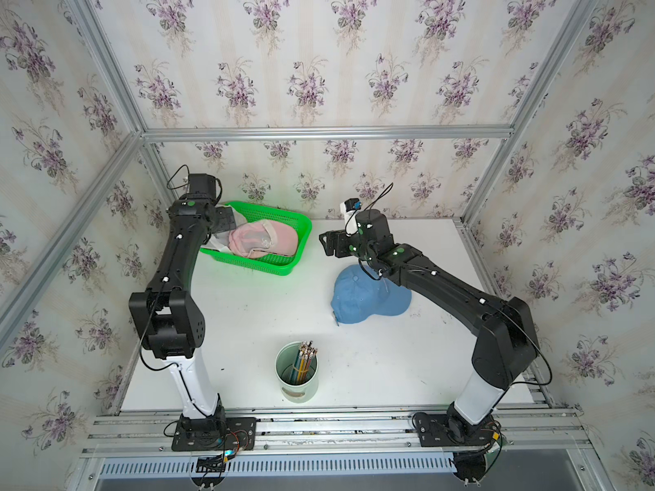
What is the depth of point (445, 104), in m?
0.935
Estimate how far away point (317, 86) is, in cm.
89.0
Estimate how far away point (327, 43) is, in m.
0.806
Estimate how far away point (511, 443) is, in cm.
73.0
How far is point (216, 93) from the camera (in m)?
0.896
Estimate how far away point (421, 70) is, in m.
0.860
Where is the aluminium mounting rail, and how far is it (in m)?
(331, 431), 0.758 m
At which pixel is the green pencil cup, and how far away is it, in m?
(305, 392), 0.787 m
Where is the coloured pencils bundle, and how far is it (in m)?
(307, 351), 0.699 m
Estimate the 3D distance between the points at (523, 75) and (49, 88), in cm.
121.1
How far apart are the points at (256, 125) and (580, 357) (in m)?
1.134
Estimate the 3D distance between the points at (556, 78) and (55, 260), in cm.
132.1
